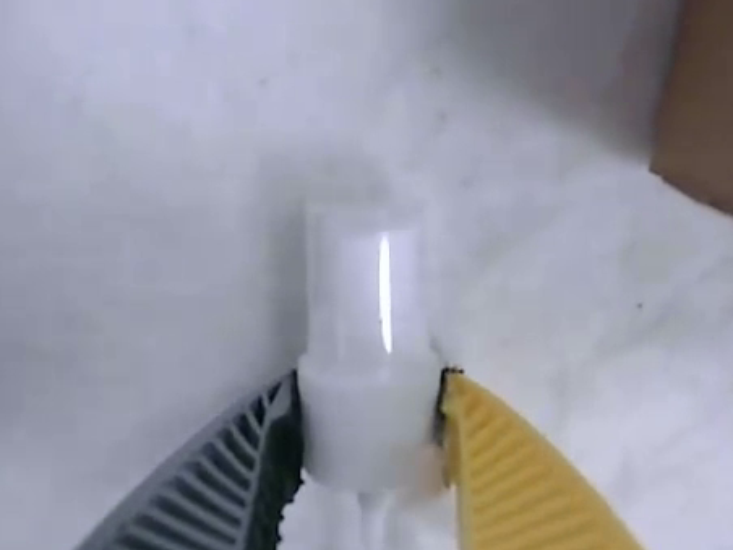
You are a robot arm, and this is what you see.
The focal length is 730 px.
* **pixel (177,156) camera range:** 4.5 in
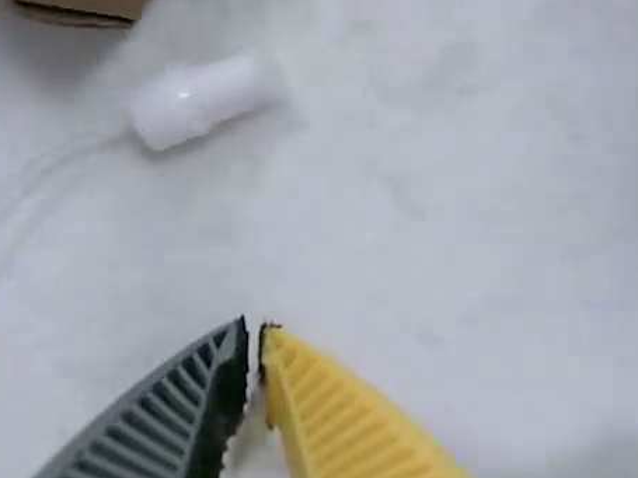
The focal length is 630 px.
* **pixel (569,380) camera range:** 7.1 in
